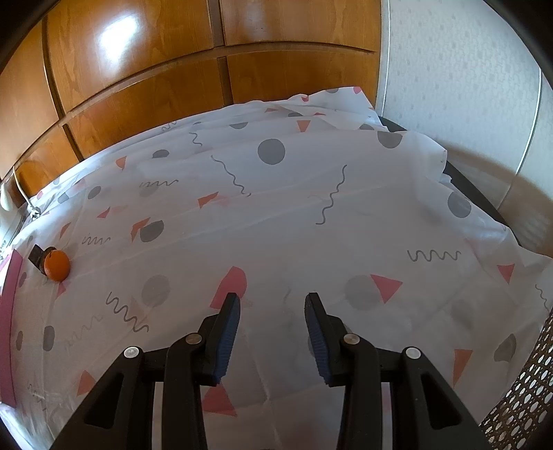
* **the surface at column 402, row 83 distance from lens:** 330 mm
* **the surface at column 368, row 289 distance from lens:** 144 mm
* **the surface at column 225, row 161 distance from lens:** 239 mm
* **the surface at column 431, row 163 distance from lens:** 178 mm
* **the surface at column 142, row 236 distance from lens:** 196 mm
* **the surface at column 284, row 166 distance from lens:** 225 mm
